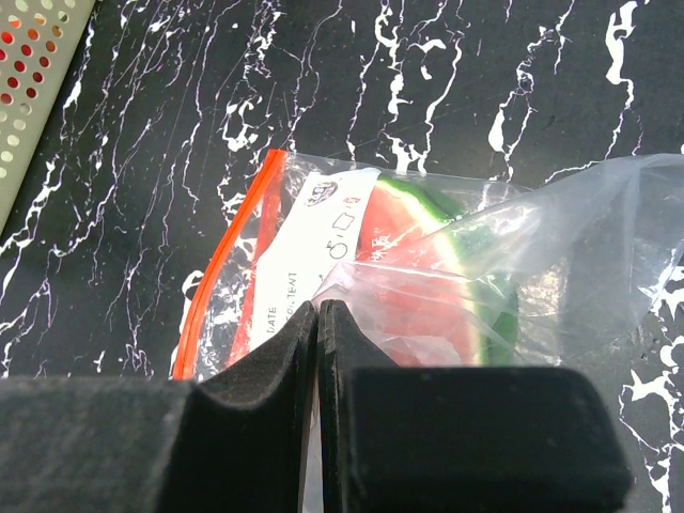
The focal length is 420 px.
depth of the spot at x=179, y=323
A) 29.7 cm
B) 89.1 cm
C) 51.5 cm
A
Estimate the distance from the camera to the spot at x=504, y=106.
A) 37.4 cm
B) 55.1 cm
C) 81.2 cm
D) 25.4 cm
D
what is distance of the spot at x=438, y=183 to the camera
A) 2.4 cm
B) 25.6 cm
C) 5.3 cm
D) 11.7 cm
B
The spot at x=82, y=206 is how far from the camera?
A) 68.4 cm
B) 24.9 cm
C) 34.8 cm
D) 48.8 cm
C
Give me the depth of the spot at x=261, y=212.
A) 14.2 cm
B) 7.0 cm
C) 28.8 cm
C
